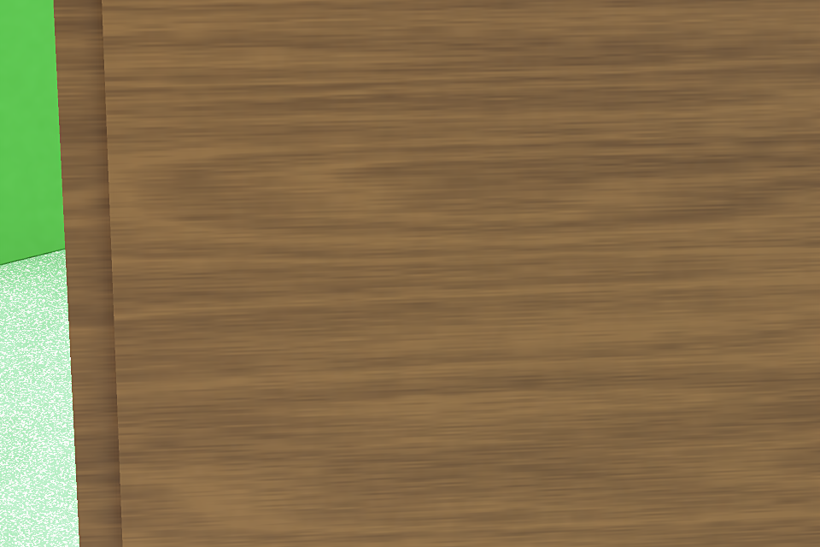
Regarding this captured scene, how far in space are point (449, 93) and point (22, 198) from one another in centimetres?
259.7

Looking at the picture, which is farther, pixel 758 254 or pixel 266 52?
pixel 758 254

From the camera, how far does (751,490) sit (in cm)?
39.0

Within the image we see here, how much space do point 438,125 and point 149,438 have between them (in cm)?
7.4

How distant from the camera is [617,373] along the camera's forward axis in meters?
0.38

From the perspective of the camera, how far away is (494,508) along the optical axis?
38.5 centimetres

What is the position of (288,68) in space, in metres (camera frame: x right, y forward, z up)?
(-0.020, 0.346, 0.033)

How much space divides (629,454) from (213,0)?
112 mm

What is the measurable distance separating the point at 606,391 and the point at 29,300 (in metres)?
2.50

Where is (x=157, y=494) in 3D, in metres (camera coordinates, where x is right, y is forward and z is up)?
(-0.044, 0.375, -0.038)

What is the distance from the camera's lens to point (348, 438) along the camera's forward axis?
0.38 metres

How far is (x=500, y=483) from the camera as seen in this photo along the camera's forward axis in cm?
38.3

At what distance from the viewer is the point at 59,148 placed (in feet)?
9.52

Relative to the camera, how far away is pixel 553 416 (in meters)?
0.38

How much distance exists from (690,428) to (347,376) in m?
0.06

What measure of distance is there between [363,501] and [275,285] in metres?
0.04

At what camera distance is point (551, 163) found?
1.175 ft

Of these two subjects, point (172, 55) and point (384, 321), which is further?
point (384, 321)

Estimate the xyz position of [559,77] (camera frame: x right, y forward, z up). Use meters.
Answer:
(0.024, 0.352, 0.032)

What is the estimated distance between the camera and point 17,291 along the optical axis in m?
2.84
